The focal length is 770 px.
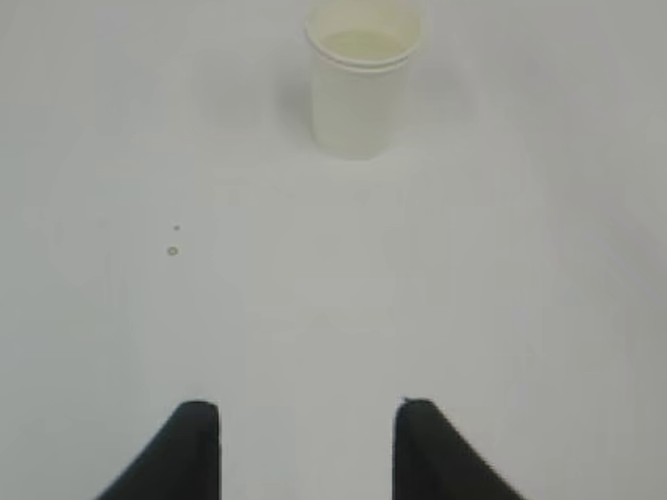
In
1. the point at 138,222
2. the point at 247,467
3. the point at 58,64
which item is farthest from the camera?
the point at 58,64

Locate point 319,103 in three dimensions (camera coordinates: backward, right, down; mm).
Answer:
(-461, -9, -87)

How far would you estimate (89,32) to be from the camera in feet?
1.824

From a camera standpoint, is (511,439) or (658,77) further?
(658,77)

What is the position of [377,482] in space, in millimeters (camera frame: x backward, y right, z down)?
(-355, 20, 107)

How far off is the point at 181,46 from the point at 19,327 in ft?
0.814

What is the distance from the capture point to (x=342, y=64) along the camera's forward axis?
43.1cm

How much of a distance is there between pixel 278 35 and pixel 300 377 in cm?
28.3

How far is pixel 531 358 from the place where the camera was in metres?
0.400

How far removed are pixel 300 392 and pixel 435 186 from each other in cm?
16.3

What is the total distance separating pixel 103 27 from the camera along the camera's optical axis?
559 mm

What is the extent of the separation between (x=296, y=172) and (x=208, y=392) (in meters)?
0.158

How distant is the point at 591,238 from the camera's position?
0.452m

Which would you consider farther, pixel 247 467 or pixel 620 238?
pixel 620 238

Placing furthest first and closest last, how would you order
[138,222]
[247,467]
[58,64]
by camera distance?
[58,64], [138,222], [247,467]

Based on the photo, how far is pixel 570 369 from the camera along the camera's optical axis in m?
0.397

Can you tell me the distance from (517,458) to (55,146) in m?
0.329

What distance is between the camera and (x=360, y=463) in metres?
0.360

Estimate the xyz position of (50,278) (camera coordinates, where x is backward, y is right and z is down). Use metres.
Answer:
(-0.416, -0.155, 0.016)

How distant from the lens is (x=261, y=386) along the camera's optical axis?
38.1cm

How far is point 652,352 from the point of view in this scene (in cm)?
40.6

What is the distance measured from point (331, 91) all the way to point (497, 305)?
15.3cm

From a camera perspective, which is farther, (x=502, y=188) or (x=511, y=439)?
(x=502, y=188)
